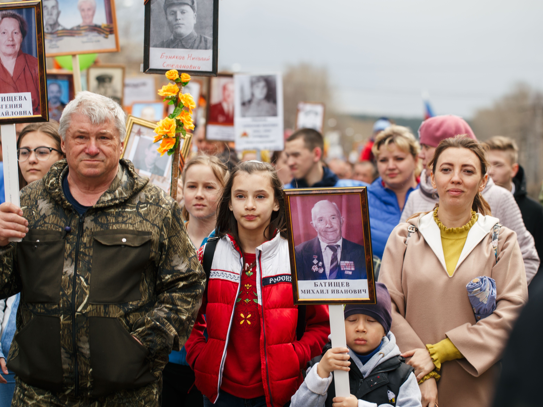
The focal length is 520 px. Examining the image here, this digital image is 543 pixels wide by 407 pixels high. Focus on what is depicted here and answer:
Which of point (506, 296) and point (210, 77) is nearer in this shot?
point (506, 296)

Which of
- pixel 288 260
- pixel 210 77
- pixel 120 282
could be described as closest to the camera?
pixel 120 282

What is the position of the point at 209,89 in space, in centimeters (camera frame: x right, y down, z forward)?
(-88, -160, 737)

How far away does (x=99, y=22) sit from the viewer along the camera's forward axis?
4844 millimetres

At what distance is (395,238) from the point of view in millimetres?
3190

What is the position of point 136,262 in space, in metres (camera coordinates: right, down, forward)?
(-0.65, 0.28, 2.52)

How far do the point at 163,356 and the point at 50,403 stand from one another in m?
0.55

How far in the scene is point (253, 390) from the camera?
2.91 m

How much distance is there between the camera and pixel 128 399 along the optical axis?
8.32 ft

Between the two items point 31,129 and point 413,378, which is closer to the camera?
point 413,378

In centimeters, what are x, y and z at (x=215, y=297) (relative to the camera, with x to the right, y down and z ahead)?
(-32, 54, 301)

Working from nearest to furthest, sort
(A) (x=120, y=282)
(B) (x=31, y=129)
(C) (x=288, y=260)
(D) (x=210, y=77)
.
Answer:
(A) (x=120, y=282), (C) (x=288, y=260), (B) (x=31, y=129), (D) (x=210, y=77)

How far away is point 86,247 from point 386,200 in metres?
2.87

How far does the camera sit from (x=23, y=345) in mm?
2501

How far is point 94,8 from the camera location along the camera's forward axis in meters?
4.84

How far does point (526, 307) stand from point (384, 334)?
1856 mm

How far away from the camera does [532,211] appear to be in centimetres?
468

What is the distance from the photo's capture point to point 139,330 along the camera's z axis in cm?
250

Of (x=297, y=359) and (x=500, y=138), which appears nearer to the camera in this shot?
(x=297, y=359)

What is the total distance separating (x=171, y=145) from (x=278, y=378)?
1.66 meters

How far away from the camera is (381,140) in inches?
191

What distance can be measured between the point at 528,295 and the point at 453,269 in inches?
16.4

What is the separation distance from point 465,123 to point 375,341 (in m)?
2.29
